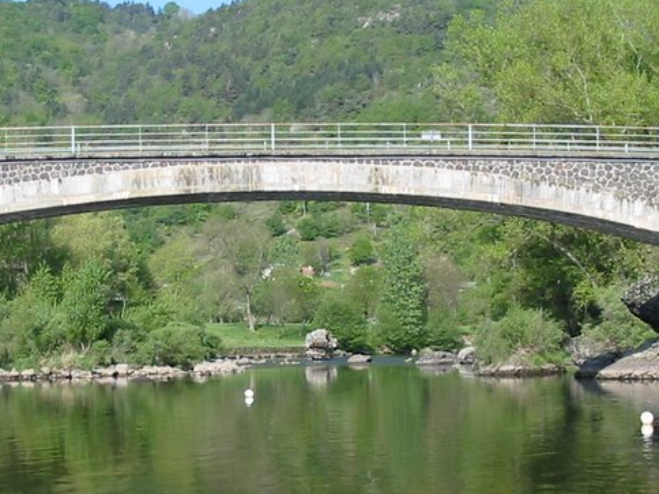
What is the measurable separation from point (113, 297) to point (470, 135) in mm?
26634

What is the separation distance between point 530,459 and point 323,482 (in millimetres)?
3957

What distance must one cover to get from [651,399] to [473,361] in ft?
67.0

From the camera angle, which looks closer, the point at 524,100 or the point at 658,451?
the point at 658,451

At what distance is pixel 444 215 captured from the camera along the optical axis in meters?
52.5

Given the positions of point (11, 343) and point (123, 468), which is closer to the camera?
point (123, 468)

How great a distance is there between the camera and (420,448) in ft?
73.4

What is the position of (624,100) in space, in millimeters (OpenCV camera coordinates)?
(9906, -4930, 45098)

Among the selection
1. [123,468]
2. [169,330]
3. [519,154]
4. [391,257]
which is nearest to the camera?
[123,468]

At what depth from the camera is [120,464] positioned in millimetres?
20311

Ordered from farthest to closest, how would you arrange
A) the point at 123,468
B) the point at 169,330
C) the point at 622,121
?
1. the point at 169,330
2. the point at 622,121
3. the point at 123,468

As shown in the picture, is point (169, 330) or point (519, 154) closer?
point (519, 154)

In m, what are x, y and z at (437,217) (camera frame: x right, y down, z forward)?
(4.27, -1.17, 52.20)

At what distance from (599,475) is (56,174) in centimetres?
1796

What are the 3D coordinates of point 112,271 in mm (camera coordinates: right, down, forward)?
(-9642, 1077, 57151)

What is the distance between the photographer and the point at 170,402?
35486 mm

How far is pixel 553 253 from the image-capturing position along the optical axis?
1954 inches

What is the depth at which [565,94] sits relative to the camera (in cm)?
4649

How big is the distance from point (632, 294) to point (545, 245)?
5.11 meters

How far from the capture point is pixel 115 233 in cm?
6002

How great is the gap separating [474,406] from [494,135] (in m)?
12.5

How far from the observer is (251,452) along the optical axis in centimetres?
2203

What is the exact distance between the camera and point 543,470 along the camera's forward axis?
19122 millimetres
